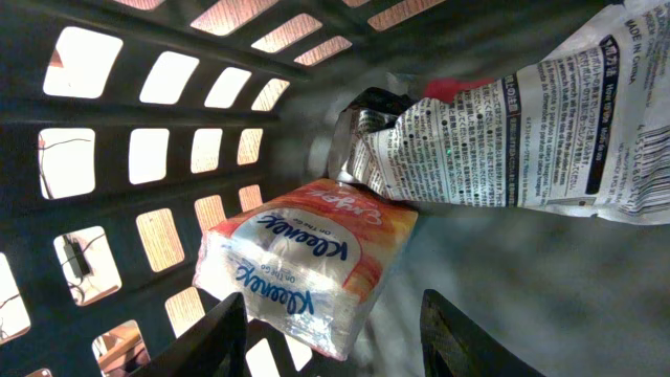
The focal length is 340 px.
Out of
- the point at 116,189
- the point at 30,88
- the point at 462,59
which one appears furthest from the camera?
the point at 462,59

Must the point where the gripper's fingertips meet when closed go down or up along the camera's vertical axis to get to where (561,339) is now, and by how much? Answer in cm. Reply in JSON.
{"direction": "down", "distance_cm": 2.5}

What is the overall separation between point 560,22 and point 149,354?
0.560ft

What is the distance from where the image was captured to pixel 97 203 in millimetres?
100

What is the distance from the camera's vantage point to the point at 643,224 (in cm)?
10.9

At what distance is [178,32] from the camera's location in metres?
0.087

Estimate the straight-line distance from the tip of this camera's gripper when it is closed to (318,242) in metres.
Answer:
0.019

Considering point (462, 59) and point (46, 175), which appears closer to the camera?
point (46, 175)

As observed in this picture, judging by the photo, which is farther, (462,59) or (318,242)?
(462,59)

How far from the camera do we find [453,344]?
2.74 inches

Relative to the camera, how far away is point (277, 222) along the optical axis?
103 millimetres

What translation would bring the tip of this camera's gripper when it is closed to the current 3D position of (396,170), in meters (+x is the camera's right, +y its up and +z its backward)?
(0.021, 0.040, -0.016)

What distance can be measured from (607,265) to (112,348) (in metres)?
0.165

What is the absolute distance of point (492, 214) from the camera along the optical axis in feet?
0.436

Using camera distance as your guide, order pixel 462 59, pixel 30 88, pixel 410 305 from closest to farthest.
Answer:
pixel 30 88 < pixel 462 59 < pixel 410 305

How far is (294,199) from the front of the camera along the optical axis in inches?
4.71

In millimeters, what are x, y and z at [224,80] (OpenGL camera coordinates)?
(-38, 37, -114)

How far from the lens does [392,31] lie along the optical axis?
11.9 centimetres

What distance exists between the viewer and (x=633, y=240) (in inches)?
4.52

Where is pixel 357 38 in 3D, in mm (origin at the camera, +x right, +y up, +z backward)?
(8, 53, -119)

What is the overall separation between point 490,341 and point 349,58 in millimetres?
108

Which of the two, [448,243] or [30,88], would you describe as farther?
[448,243]

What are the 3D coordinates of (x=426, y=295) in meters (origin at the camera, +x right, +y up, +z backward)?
(0.024, -0.028, -0.090)

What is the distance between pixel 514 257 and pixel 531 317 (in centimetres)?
2.6

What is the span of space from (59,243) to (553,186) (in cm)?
14.2

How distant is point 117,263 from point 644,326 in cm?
17.8

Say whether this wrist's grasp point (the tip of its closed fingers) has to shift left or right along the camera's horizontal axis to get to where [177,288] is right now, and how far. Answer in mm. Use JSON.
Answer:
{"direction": "left", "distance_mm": 54}
